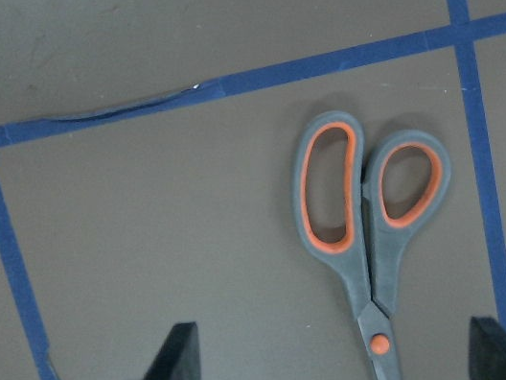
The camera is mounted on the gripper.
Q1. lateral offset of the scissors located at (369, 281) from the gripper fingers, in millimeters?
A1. 23 mm to the right

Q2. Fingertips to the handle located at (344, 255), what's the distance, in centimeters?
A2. 6.2 cm

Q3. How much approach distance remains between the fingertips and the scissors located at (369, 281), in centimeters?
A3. 6.3 cm

